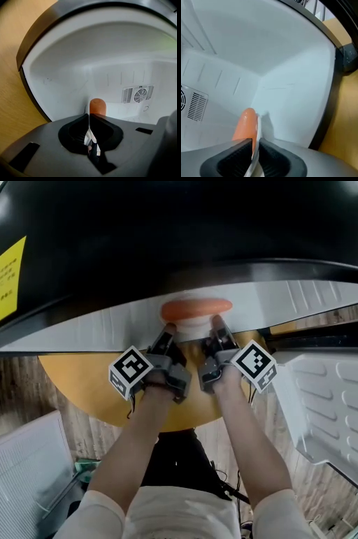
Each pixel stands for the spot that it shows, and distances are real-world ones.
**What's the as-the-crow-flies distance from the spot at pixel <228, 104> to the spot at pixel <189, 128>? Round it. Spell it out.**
Sixteen centimetres.

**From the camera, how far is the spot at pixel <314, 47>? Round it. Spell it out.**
Nine centimetres.

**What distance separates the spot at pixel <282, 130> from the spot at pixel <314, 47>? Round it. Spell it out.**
Eleven centimetres.

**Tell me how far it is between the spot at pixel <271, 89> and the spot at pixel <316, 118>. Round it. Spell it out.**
Eleven centimetres.

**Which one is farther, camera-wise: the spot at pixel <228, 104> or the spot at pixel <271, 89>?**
The spot at pixel <228, 104>.

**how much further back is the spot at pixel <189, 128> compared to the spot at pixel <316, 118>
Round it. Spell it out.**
Ten centimetres.

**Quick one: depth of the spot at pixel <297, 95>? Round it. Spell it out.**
Ten centimetres.

